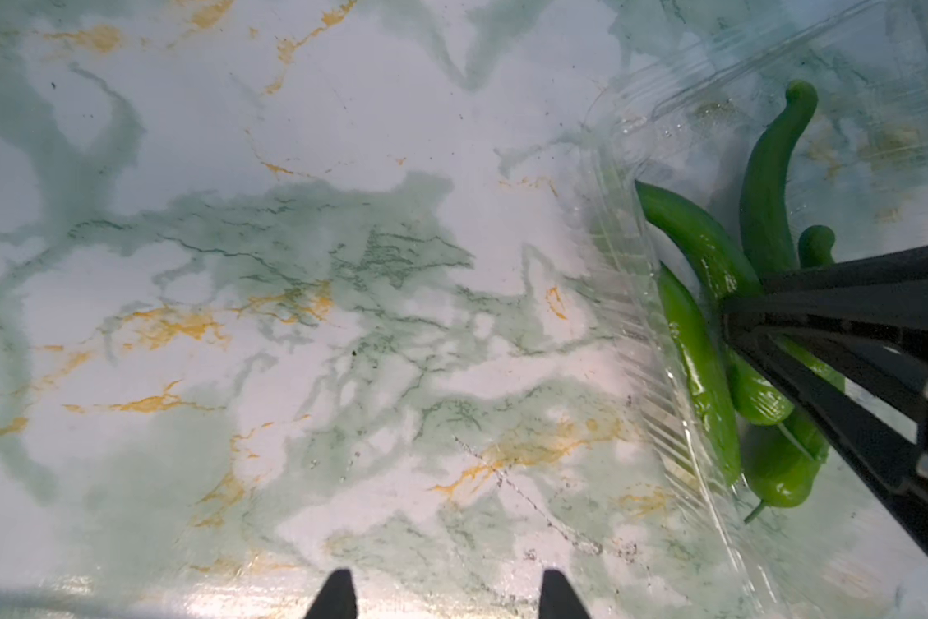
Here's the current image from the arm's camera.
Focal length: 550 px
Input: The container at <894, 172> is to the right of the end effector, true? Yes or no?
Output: yes
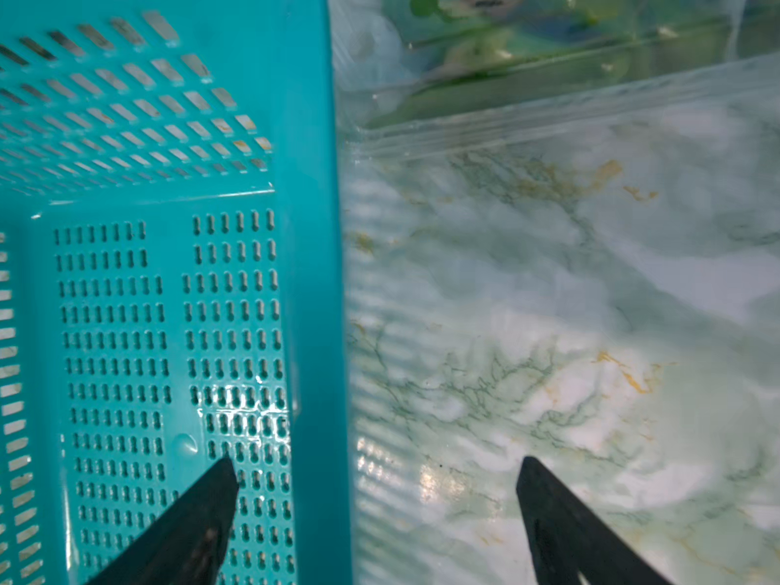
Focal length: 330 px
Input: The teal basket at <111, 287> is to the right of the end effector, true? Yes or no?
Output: no
